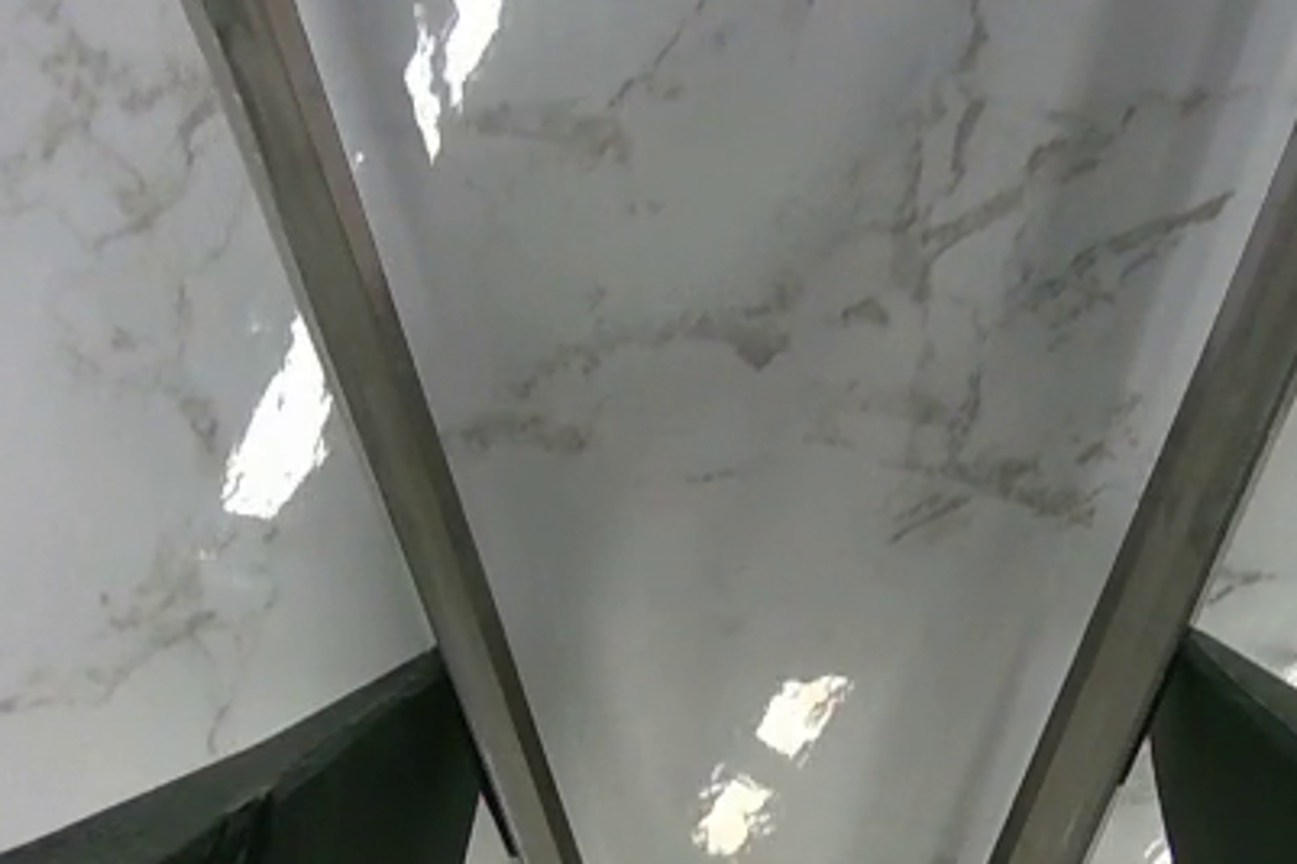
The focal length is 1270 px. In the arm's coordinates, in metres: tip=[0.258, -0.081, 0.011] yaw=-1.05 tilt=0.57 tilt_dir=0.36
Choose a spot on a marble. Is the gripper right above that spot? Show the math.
Marble: at (79, 542)
Going straight down, the gripper lands at: (801, 648)
Error right in the image ≈ -0.081 m
Error up in the image ≈ 0.017 m
Image right, in the arm's axes = (cos(yaw), sin(yaw)) = (cos(-1.05), sin(-1.05)) = (0.498, -0.867)
Image up, in the arm's axes = (-sin(yaw), cos(yaw)) = (0.867, 0.498)
Move = error right · image right + error up · image up = -0.081 · (0.498, -0.867) + 0.017 · (0.867, 0.498) = (-0.026, 0.079) m
New position = tip + move = (0.258, -0.081) + (-0.026, 0.079) = (0.232, -0.002) m
Distance to move = √((-0.026)² + 0.079²) = 0.083 m
Lined up (within 0.02 m)? 0.083 ≥ 0.02, so no
